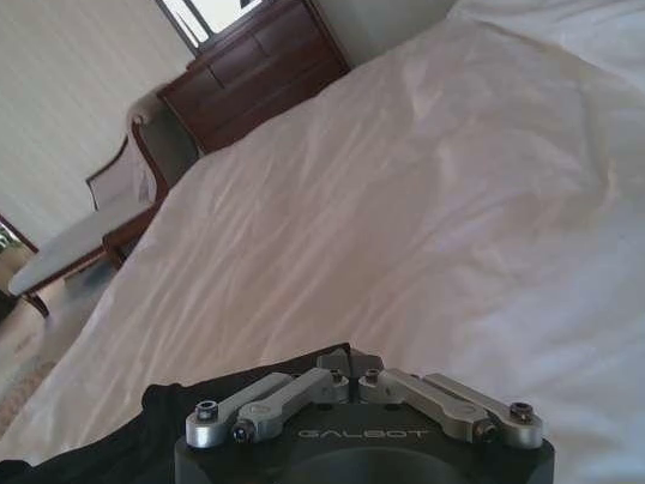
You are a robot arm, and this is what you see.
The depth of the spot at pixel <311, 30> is 2.778 meters.
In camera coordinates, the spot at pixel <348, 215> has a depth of 0.740 meters.
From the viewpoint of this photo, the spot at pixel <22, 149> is 3.637 meters away.
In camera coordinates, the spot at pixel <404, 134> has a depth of 0.873 meters.
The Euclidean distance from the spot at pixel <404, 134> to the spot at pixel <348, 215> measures 0.234 meters.
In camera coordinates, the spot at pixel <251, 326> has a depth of 0.654 meters.
